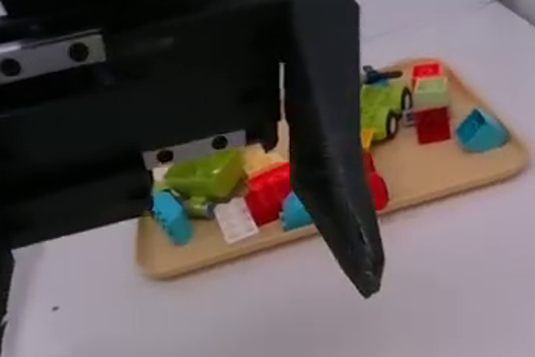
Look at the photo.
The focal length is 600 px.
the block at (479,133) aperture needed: 37 millimetres
